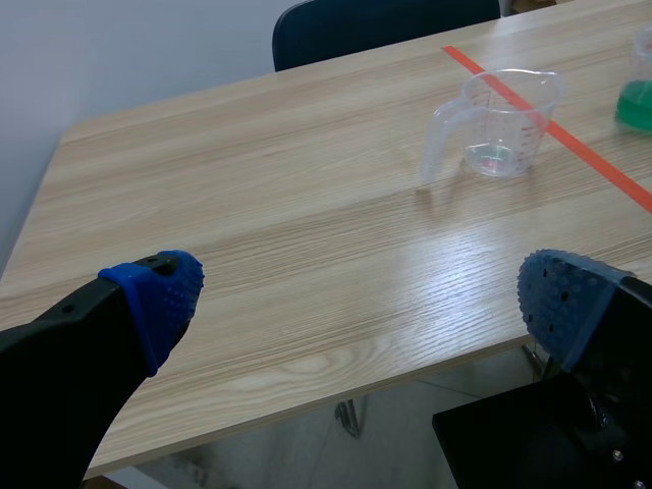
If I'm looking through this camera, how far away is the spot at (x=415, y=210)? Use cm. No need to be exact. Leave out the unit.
42

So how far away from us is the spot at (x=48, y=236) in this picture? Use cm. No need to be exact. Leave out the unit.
47

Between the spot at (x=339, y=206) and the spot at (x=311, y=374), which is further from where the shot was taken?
spot at (x=339, y=206)

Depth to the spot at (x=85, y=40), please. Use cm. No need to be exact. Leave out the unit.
63

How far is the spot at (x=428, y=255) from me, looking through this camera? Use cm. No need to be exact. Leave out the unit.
37

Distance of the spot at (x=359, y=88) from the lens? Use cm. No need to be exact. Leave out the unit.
62

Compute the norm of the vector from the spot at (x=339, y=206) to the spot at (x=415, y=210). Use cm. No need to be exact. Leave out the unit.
8

